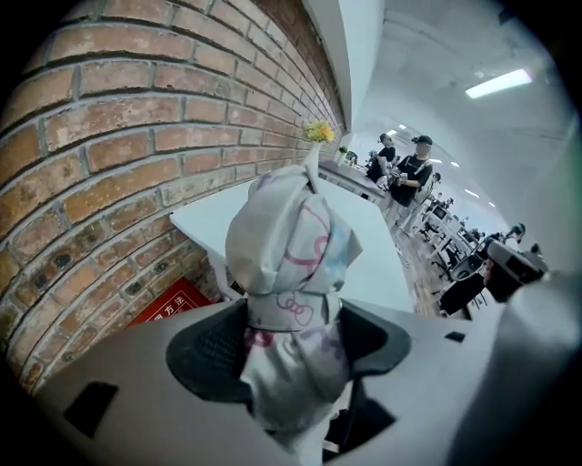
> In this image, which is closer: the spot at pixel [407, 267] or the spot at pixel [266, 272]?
The spot at pixel [266, 272], I think.
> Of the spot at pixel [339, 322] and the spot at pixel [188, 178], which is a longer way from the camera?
The spot at pixel [188, 178] sits farther back.
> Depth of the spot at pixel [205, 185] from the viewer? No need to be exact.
That's 33 cm.
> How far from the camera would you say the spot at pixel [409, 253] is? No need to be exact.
Roughly 230 cm.
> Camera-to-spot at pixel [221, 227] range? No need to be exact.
28 cm, roughly.
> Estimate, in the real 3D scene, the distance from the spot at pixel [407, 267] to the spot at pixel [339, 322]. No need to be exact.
roughly 273 cm
